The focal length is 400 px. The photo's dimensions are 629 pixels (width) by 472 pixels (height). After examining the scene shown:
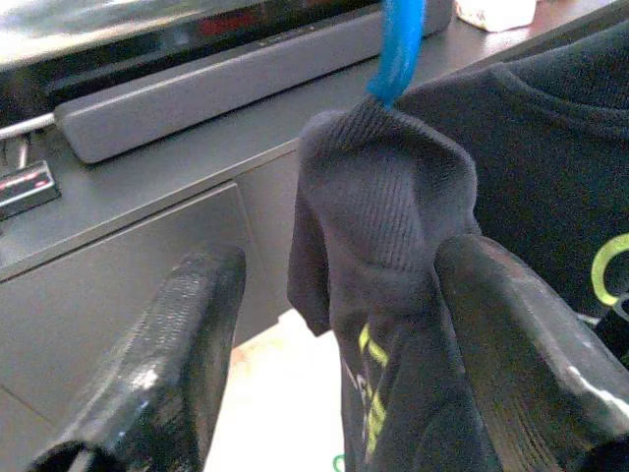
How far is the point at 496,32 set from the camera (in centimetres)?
82.2

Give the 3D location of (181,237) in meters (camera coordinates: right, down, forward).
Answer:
(-0.185, 0.003, 0.532)

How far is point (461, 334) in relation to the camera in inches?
3.40

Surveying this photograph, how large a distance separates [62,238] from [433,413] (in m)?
0.508

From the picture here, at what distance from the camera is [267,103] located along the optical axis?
678mm

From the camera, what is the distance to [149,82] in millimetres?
609

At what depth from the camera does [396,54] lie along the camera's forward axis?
7.5 centimetres

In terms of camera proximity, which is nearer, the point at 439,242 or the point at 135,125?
the point at 439,242

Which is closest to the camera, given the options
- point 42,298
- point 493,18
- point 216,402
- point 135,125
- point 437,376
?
point 216,402

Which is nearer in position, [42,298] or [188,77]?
[42,298]

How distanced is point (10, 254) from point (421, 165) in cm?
54.2

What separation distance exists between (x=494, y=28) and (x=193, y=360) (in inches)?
38.27

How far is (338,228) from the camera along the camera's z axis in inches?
4.12

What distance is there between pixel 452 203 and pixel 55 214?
560mm

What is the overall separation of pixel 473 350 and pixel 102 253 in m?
0.517

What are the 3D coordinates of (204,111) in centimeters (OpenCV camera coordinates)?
(-18.5, -20.1, 64.3)

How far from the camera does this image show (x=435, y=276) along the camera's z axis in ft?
0.343

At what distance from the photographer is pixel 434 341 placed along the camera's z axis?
9.8cm

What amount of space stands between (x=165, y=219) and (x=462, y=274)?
1.586 feet

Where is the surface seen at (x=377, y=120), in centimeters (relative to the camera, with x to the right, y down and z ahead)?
(1.3, -2.5, 8.8)

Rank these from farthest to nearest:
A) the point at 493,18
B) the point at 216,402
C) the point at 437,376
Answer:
the point at 493,18, the point at 437,376, the point at 216,402

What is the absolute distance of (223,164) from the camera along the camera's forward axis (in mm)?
533

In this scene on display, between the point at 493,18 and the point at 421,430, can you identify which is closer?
the point at 421,430
